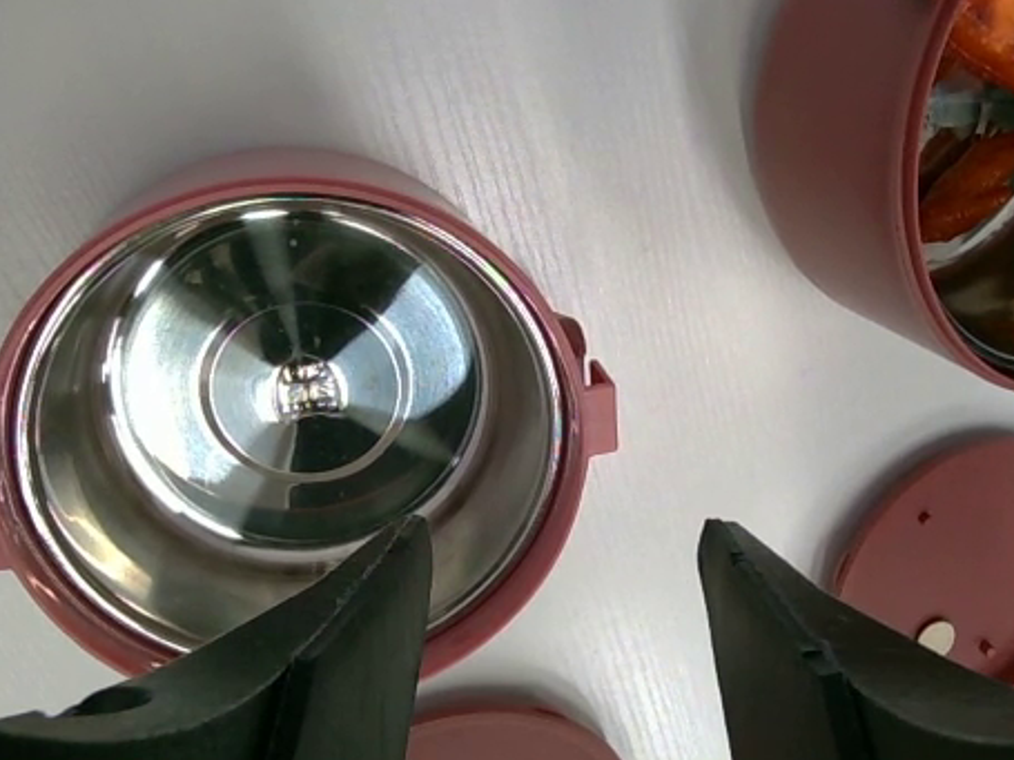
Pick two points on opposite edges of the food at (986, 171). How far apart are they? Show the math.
Physical span ≈ 2.2 cm
Edges: (966, 150), (1011, 197)
Span in the image = sqrt((1011 - 966)^2 + (197 - 150)^2) = 65 px
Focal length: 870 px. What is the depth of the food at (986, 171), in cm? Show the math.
Depth = focal length * physical span / span in the image = 870 * 2.2 / 65 = 29.4 cm
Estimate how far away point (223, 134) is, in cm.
23.7
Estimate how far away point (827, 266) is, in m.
0.261
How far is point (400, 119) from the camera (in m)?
0.249
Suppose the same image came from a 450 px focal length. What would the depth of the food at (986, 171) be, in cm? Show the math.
Depth = focal length * physical span / span in the image = 450 * 2.2 / 65 = 15.2 cm
